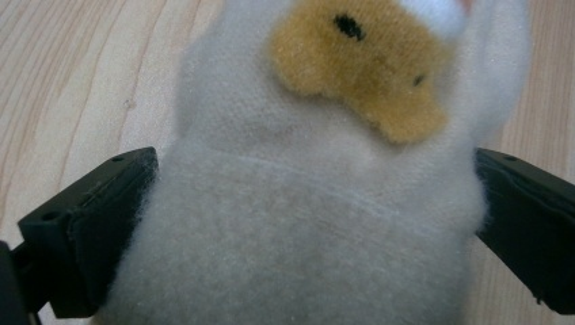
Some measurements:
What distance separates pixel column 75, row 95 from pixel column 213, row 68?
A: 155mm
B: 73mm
B
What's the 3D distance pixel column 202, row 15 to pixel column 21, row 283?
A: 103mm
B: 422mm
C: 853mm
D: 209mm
A
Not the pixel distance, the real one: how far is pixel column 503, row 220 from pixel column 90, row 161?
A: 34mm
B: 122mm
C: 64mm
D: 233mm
B
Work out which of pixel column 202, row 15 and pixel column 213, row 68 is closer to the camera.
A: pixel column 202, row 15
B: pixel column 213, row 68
B
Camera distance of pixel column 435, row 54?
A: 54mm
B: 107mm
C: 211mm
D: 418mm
A
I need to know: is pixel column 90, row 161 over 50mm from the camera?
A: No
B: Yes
B
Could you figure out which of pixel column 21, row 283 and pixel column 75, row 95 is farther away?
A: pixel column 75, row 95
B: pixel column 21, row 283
A
